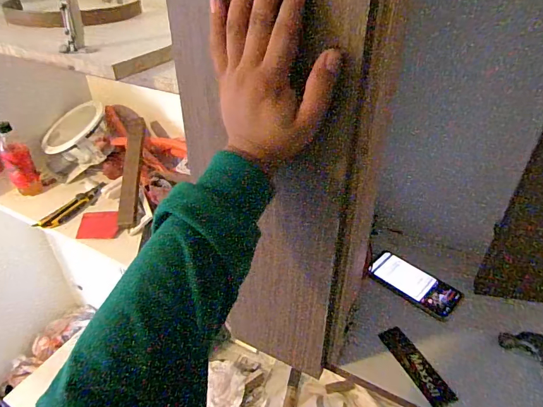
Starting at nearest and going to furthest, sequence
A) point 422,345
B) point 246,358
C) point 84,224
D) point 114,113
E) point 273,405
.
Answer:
point 422,345, point 84,224, point 114,113, point 273,405, point 246,358

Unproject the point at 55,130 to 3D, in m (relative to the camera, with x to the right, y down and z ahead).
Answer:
(-0.534, -0.181, 0.937)

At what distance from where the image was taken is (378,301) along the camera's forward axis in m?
0.660

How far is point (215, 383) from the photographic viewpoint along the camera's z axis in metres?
1.181

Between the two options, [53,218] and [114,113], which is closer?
[53,218]

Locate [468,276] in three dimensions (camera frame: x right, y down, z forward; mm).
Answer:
(361, 134, 693)

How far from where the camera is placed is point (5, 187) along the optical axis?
0.934 m

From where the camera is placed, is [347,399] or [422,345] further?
[347,399]

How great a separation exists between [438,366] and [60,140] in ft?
3.103

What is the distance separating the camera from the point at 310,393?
116.2 centimetres

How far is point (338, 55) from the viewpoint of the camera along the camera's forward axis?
29.7 centimetres

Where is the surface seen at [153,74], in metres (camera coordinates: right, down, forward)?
(-0.156, -0.171, 0.498)

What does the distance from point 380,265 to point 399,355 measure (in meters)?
0.169

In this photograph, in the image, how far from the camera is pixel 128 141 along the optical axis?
93.3cm

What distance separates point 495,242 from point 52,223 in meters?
0.898

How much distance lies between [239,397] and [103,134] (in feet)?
2.809

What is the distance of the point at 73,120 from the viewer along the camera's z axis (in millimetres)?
975

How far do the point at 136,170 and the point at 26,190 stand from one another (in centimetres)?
29.5

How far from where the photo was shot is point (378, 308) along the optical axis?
0.650 m

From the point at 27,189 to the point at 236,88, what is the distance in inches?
32.93

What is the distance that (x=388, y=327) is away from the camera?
63.0cm

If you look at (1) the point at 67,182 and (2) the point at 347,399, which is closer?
(1) the point at 67,182

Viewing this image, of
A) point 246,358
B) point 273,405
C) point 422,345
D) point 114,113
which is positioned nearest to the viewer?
point 422,345
